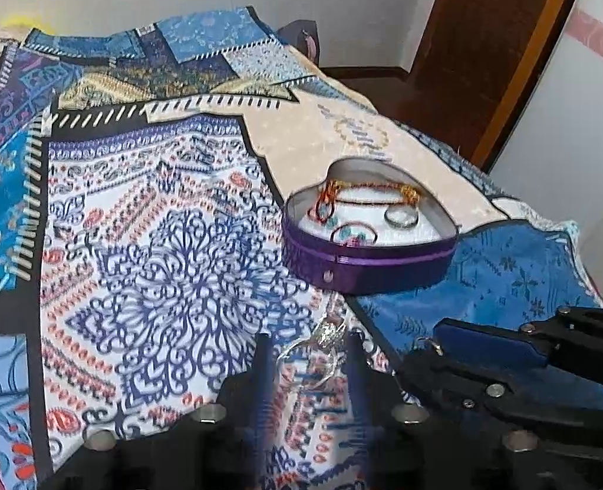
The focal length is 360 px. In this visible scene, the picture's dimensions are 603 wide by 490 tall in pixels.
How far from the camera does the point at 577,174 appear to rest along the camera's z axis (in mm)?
883

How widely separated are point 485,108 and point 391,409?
1.954 metres

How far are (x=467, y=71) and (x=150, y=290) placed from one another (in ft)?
6.556

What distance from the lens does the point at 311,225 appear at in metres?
0.201

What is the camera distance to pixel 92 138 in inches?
9.48

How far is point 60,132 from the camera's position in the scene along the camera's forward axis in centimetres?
22.8

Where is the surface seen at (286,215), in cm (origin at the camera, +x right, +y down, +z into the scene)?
(-0.8, -1.6, 19.3)

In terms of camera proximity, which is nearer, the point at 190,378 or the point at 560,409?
the point at 560,409

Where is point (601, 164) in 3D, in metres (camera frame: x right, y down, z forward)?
(0.905, -0.254, 0.799)

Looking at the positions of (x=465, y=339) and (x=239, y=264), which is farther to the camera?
(x=239, y=264)

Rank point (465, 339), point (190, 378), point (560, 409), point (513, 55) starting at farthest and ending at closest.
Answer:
point (513, 55)
point (465, 339)
point (190, 378)
point (560, 409)

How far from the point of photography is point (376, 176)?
0.250 meters

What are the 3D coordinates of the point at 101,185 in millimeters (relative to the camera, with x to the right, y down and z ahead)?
(-140, -42, 223)

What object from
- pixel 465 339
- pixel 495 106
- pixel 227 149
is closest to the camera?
pixel 465 339

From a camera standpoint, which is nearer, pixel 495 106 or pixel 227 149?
pixel 227 149

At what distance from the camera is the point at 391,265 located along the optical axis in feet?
0.604

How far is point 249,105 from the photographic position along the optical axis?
0.315 meters

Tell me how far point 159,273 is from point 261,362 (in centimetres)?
10.5

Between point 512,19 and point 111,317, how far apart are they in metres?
1.949

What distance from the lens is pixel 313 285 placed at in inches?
7.94

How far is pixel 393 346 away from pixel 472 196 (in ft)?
0.548

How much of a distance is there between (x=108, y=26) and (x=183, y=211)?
1.278 meters

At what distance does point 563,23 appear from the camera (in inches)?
28.56
